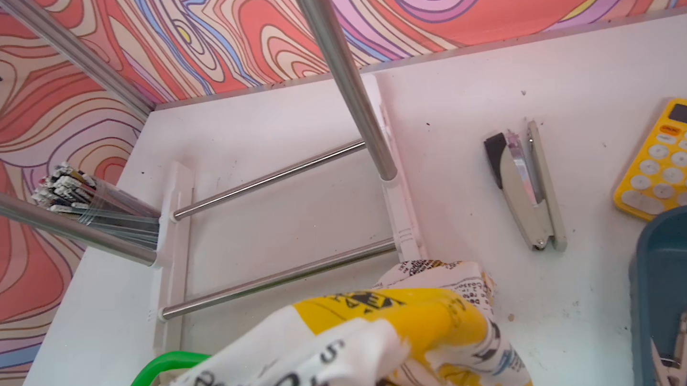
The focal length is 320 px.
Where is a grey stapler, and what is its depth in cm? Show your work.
Position in the image: (523, 176)
Edge pixels: (509, 131), (541, 249)
Size in the image = √((541 − 509)² + (249 − 131)²) = 122 px
Actual size ≈ 14.6 cm
Distance = focal length × actual size ÷ size in the image = 320 × 14.6 ÷ 122 = 38.3 cm
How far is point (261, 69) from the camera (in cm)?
68.3
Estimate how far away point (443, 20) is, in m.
0.531
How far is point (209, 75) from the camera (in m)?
0.724
